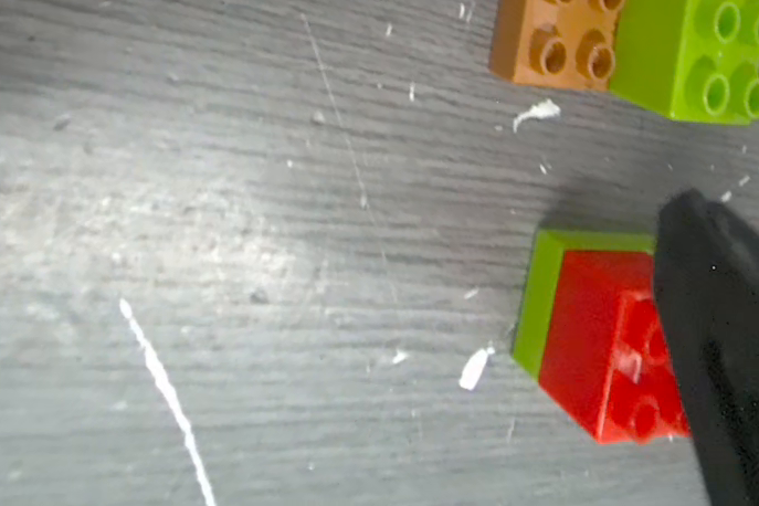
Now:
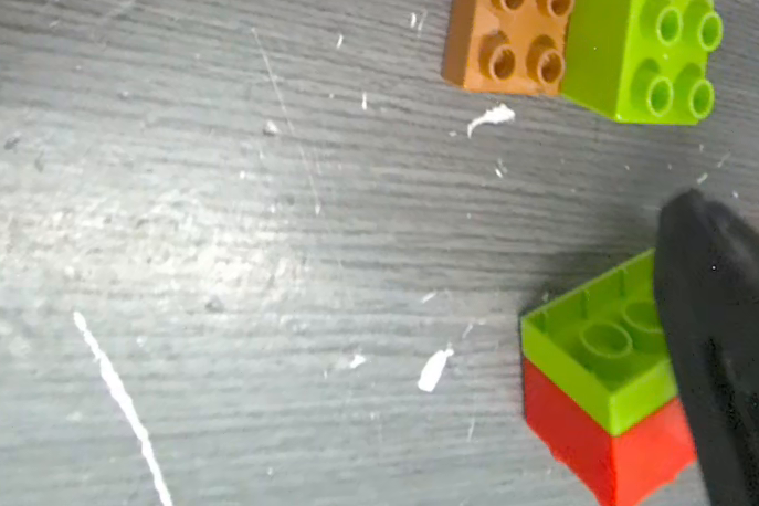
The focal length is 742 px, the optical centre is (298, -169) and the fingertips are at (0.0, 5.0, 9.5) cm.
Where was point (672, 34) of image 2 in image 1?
[729, 31]
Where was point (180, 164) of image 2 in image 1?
[228, 151]
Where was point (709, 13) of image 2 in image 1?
out of view
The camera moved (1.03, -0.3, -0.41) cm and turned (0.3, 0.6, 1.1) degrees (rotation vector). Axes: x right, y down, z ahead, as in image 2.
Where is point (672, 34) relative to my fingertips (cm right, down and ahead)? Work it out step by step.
Same point in image 1: (729, 31)
Lens distortion: small
Without the rotation = (729, 31) rotated by (-0.3, -0.6, -1.1) degrees = (723, 26)
Shift in x = 723 - 672 = 51 px
Pixels from centre = 723 - 298 = 425 px
Depth = (focal length * move right - pixels from centre * move ahead) / shift = (742 * 1.03 - 425 * (-0.41)) / 51 = (764.26 - (-174.25)) / 51 = 938.51 / 51 = 18.4 cm
Right of the camera: about 9.3 cm
Down from the camera: about 4.7 cm
From the fingertips = (right, down, depth) - fingertips = (9.3, 4.7, 18.4) - (0.0, 5.0, 9.5) = (9.3, -0.3, 8.9) cm
Is that point where the fingertips would close? no
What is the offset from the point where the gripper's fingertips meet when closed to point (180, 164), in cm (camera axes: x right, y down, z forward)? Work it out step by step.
Same point in image 1: (228, 151)
Lens distortion: small
Without the rotation = (228, 151) rotated by (-0.3, -0.6, -1.1) degrees = (226, 157)
Shift in x = 226 - 180 = 46 px
Pixels from centre = 226 - 298 = -72 px
Depth = (focal length * move right - pixels from centre * move ahead) / shift = (742 * 1.03 - (-72) * (-0.41)) / 46 = (764.26 - 29.52) / 46 = 734.74 / 46 = 16.0 cm
Right of the camera: about -2.6 cm
Down from the camera: about 6.7 cm
From the fingertips = (right, down, depth) - fingertips = (-2.6, 6.7, 16.0) - (0.0, 5.0, 9.5) = (-2.6, 1.7, 6.5) cm
Is that point where the fingertips would close? no
